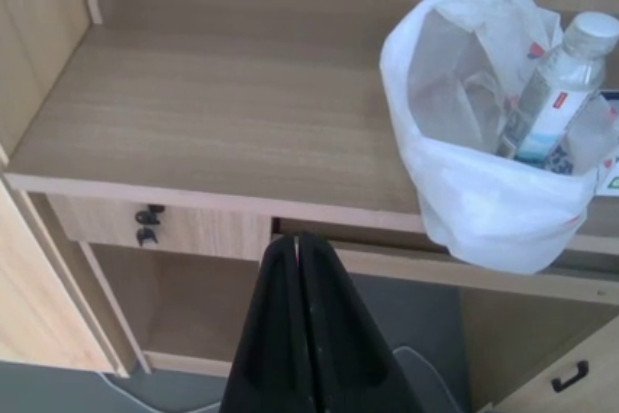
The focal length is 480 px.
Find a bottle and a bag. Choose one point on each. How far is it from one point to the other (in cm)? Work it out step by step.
Bottle: pixel (570, 73), depth ~ 41.0 cm
Bag: pixel (502, 209), depth ~ 44.5 cm
Difference across the image ~ 12.2 cm
Depth difference = 44.5 - 41.0 = 3.5 cm
Distance = sqrt(difference across the image**2 + depth difference**2) = sqrt(12.2**2 + 3.5**2) = 12.7 cm
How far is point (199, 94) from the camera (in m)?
0.623
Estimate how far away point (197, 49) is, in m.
0.684
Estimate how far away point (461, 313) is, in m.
1.260
